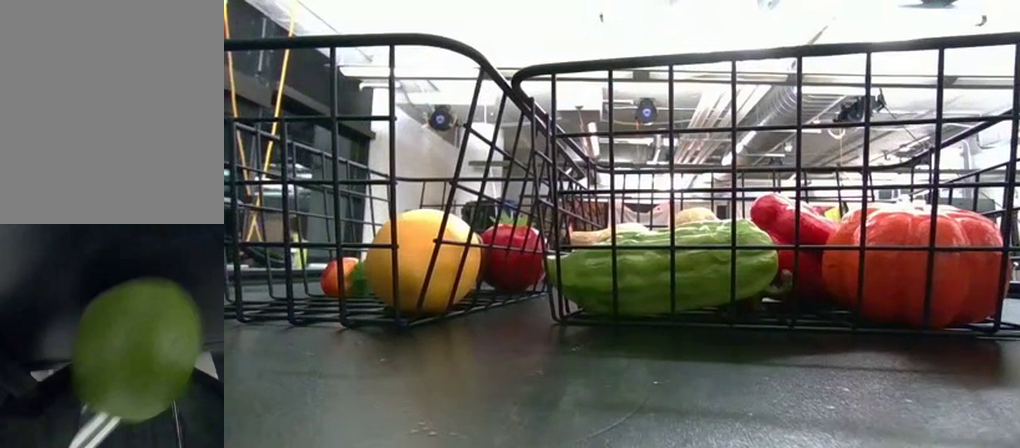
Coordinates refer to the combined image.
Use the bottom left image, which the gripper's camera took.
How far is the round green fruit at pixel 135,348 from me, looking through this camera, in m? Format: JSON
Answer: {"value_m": 0.074}
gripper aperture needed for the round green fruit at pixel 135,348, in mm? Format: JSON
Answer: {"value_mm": 47}
